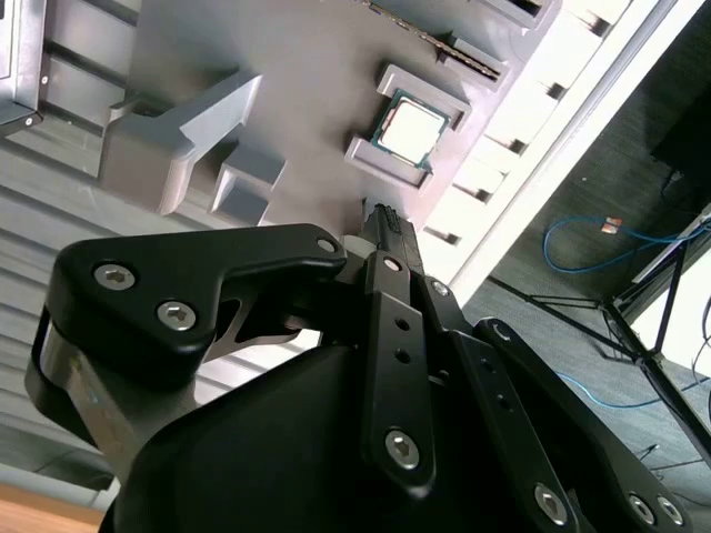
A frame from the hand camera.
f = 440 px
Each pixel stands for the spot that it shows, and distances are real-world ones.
distance the spot at 407,493 and the spot at 378,353
=> 0.027 metres
How far is it from the spot at 614,408 over to the spot at 674,243?
=> 0.917 metres
I need the actual distance from the spot at 601,241 to the spot at 607,210, not the on-screen one.
=> 0.104 metres
Which lies at the greater depth: the spot at 601,241 or the spot at 614,408?
=> the spot at 614,408
Is it more than 0.1 metres from the camera to the spot at 378,353? Write 1 for yes and 0 for no.
=> 0
Identify the one closer to the camera: the spot at 674,243 or the spot at 174,452.
=> the spot at 174,452
Figure out whether the spot at 607,210 or the spot at 407,493 is nearer the camera.
=> the spot at 407,493
